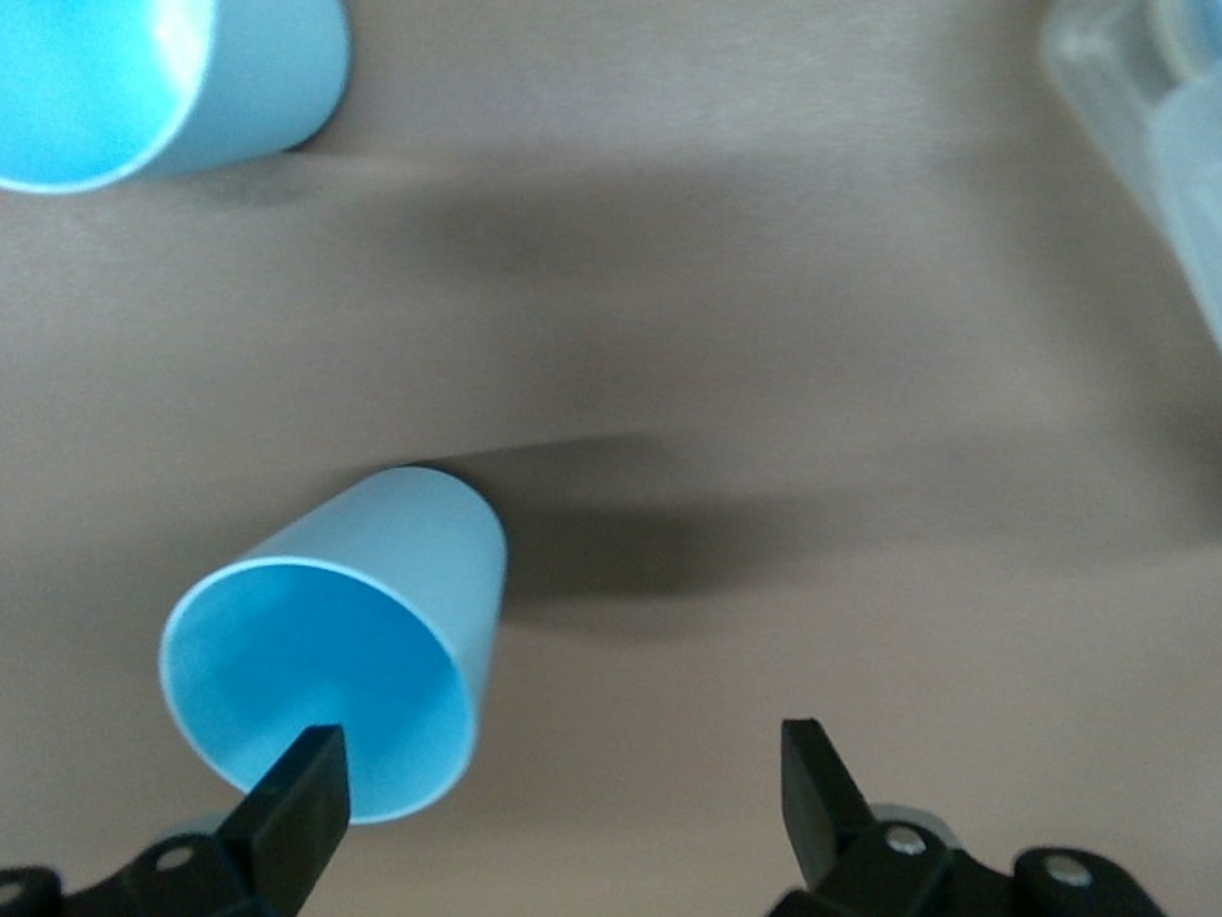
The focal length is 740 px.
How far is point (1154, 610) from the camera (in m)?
0.24
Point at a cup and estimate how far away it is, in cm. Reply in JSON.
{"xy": [354, 621], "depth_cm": 23.7}
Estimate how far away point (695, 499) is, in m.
0.24
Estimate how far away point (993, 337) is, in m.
0.22
